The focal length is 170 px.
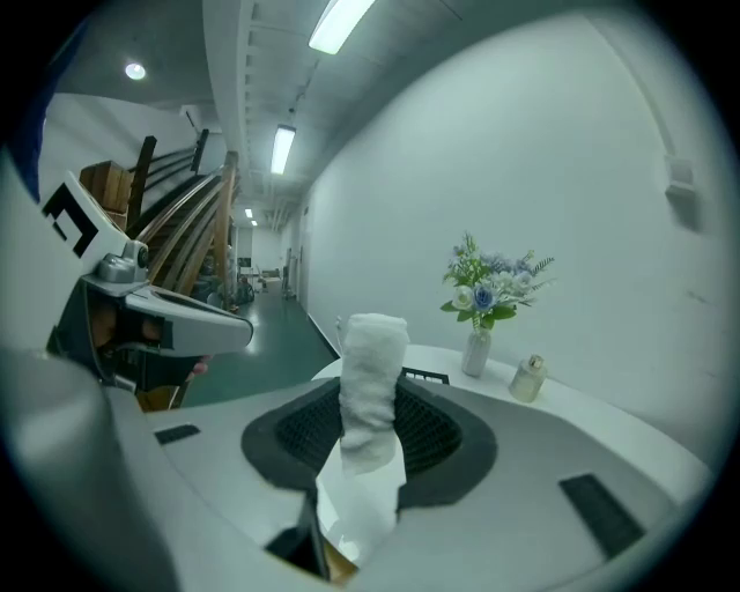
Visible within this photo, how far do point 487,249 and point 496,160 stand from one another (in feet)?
1.048

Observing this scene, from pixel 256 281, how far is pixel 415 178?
3.909 meters

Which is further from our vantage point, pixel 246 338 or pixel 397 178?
pixel 397 178

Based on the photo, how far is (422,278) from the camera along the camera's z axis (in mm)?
750

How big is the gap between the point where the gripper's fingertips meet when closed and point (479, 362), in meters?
0.393

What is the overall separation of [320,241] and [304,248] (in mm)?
968

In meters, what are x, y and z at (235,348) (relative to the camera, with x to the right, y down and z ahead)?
(-0.107, 0.044, 0.116)

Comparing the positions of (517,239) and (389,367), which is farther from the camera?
(517,239)

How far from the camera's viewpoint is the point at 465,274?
0.319m

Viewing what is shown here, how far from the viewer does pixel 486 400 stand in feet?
0.211

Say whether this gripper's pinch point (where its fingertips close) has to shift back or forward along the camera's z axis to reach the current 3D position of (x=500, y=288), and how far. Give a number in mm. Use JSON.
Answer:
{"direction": "forward", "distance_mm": 163}

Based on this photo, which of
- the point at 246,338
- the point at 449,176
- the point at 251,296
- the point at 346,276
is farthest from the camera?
the point at 251,296

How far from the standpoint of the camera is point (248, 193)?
114.22 inches

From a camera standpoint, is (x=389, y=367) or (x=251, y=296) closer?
(x=389, y=367)

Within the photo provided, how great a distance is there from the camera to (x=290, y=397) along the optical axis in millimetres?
74

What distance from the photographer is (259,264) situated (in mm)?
3510

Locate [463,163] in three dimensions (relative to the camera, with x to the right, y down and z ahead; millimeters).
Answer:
(363, -502, 536)

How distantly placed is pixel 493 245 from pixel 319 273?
6.151ft

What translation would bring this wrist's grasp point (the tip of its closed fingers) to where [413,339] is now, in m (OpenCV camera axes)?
(0.216, 0.165, 0.691)

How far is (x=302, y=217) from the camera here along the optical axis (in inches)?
120.34

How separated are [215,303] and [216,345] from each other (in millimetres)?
2021

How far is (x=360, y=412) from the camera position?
0.093 m

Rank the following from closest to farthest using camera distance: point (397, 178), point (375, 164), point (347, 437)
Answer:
point (347, 437), point (397, 178), point (375, 164)

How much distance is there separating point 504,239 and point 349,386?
60.4cm

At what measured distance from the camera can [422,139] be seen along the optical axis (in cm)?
68.4

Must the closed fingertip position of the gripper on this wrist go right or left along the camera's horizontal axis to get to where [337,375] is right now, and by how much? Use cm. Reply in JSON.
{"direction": "left", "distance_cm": 6.3}

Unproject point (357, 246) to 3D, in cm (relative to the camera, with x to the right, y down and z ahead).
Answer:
(-8.2, -33.9, 124.7)
